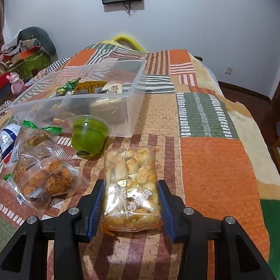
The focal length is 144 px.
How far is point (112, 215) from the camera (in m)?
0.097
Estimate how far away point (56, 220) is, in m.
0.066
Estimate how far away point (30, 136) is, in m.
0.166
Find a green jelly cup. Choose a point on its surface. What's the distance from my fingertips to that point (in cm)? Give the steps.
Where the fingertips would meet: pixel (131, 189), depth ≈ 12.9 cm
Green jelly cup: pixel (88, 138), depth ≈ 17.3 cm
Forward = object depth - fingertip depth = 17.3 - 12.9 = 4.4 cm
Right of the fingertips ≈ -5.2 cm
Down from the fingertips ≈ -5.0 cm
Distance = √(forward² + right² + down²) = √(4.4² + (-5.2)² + (-5.0)²) = 8.4 cm
